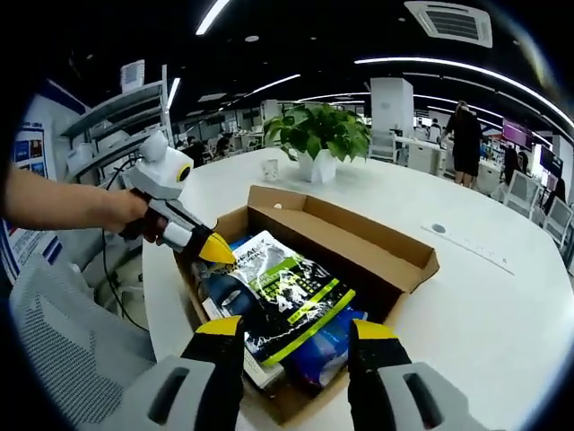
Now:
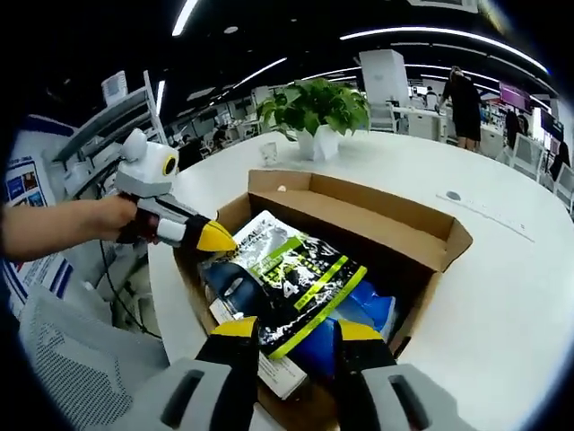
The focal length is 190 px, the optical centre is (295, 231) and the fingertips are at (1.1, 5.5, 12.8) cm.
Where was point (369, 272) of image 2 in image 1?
[356, 295]
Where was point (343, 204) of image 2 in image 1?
[334, 228]
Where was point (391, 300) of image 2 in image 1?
[363, 316]
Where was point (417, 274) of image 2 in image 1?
[389, 294]
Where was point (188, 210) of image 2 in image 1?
[194, 219]
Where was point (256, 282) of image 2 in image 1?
[252, 295]
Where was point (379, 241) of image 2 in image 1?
[361, 264]
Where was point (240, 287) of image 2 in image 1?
[237, 299]
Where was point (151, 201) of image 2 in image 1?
[161, 203]
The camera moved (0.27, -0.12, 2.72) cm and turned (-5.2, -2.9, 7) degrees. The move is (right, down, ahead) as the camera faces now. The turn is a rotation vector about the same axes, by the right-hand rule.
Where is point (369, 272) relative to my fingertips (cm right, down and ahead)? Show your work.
In image 1: (356, 295)
Lens distortion: small
With the camera's turn undone = (356, 295) rotated by (5.2, 2.9, -7) degrees = (371, 269)
Parallax in y = 269 - 272 = -3 px, too small to triangulate
Depth ~ 17.9 cm
Right of the camera ~ 7.5 cm
Down from the camera ~ 4.2 cm
From the fingertips = (right, down, depth) - fingertips = (7.5, 4.2, 17.9) - (1.1, 5.5, 12.8) = (6.4, -1.3, 5.1) cm
Would closing now pinch that exact spot? no
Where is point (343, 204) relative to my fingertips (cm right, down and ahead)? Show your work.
In image 1: (334, 228)
Lens distortion: small
With the camera's turn undone = (334, 228) rotated by (5.2, 2.9, -7) degrees = (343, 205)
Parallax in y = 205 - 204 = 1 px, too small to triangulate
Depth ~ 32.7 cm
Right of the camera ~ 8.5 cm
Down from the camera ~ -4.7 cm
From the fingertips = (right, down, depth) - fingertips = (8.5, -4.7, 32.7) - (1.1, 5.5, 12.8) = (7.4, -10.2, 19.9) cm
Would closing now pinch that exact spot? no
